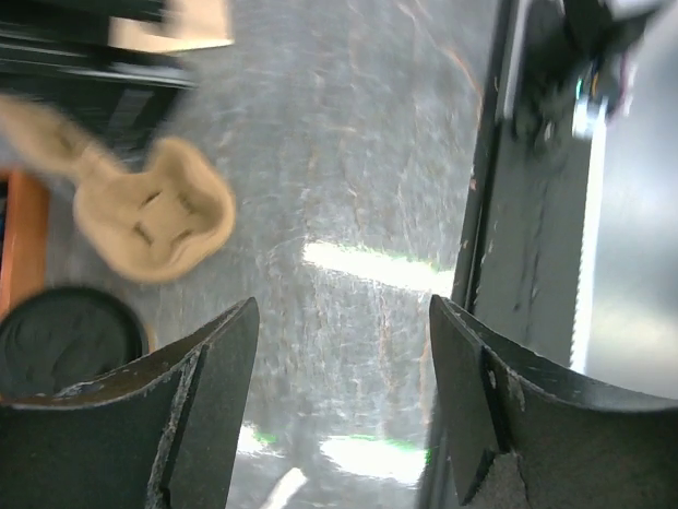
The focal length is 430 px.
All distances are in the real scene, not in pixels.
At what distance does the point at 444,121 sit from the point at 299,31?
0.181 m

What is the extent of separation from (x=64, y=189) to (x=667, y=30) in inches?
28.61

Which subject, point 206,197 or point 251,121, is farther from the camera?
point 251,121

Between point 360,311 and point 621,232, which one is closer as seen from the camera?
point 360,311

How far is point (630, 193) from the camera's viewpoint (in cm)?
48.6

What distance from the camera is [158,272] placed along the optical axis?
328 millimetres

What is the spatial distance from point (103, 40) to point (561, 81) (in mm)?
459

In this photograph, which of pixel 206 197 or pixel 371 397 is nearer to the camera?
pixel 206 197

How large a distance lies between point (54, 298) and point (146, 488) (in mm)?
244

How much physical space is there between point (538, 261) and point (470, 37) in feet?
0.876

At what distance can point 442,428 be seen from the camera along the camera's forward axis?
40.2cm

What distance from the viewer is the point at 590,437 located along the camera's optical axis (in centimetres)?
5.2

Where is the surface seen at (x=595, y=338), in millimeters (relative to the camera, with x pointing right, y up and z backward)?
(271, -88, -444)

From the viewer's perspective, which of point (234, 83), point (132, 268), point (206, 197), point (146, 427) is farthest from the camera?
point (234, 83)

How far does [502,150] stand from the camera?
466mm

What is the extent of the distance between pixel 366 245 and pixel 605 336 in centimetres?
27.6

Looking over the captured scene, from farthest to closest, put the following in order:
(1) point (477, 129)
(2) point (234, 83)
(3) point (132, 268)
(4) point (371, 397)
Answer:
(1) point (477, 129), (2) point (234, 83), (4) point (371, 397), (3) point (132, 268)

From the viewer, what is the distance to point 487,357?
0.092m

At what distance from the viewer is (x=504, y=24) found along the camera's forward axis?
1.641 ft

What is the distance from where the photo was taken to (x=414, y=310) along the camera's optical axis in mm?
415

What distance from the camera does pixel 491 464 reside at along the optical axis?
88 millimetres

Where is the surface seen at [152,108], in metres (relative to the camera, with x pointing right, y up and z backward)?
(-0.092, 0.072, -0.210)

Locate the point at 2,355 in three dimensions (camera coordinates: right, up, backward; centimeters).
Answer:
(-19.9, -6.0, -25.4)
